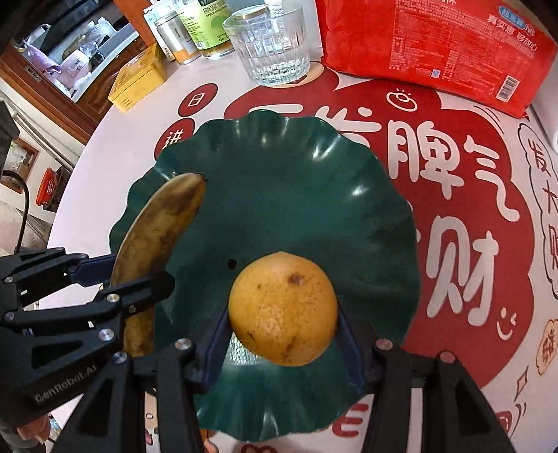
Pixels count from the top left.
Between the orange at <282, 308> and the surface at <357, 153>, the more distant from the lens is the surface at <357, 153>.
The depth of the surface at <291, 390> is 11 cm.
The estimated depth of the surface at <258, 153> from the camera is 17 cm.
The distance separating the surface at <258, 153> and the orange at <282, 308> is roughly 12 cm.
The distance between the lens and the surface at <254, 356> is 13 cm.
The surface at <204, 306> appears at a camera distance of 15 cm.
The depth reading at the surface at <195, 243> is 16 cm.
